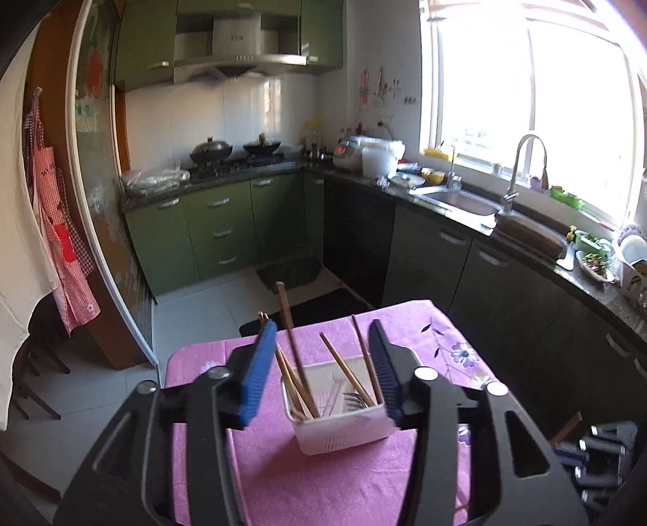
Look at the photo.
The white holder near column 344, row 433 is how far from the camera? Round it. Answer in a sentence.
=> The white holder near column 344, row 433 is at a depth of 23 centimetres.
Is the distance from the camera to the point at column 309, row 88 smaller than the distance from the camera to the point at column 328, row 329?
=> No.
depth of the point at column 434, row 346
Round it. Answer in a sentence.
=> From the lens, the point at column 434, row 346 is about 44 centimetres away.
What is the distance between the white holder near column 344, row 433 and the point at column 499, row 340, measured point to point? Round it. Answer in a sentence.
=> The estimated distance from the point at column 499, row 340 to the white holder near column 344, row 433 is 87 centimetres.
